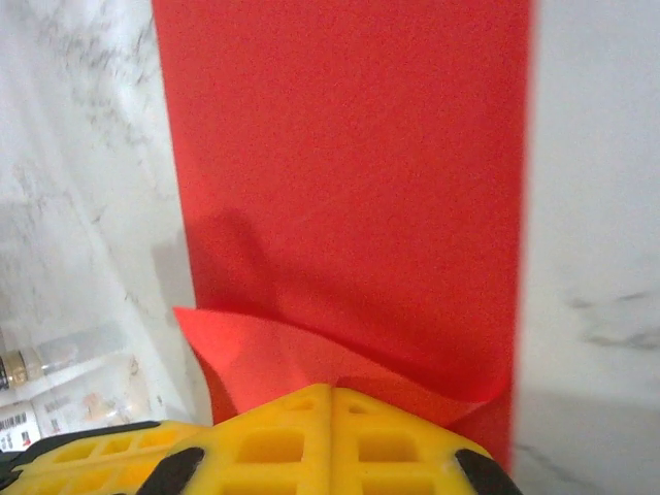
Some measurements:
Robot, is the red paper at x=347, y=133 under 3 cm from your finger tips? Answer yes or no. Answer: No
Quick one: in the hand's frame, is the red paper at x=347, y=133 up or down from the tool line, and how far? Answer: Up by 6.0 cm
